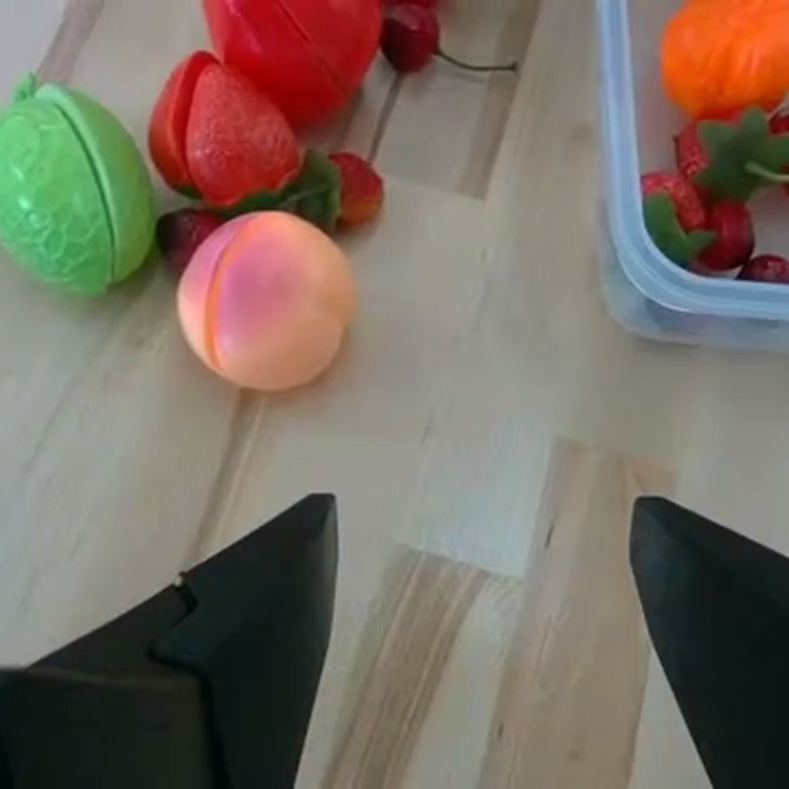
Working right-to-left across the frame, which of the peach and the orange pumpkin gets handled last, the peach or the orange pumpkin?
(A) the orange pumpkin (B) the peach

B

Nudging the orange pumpkin sideways with fingers on its left side in the camera's view: away from the gripper or toward the gripper?
(A) toward the gripper (B) away from the gripper

B

Cropping in from just one edge, from which edge, bottom or top, would the orange pumpkin survive longer than the small strawberry at (360, 183)?
(A) bottom (B) top

A

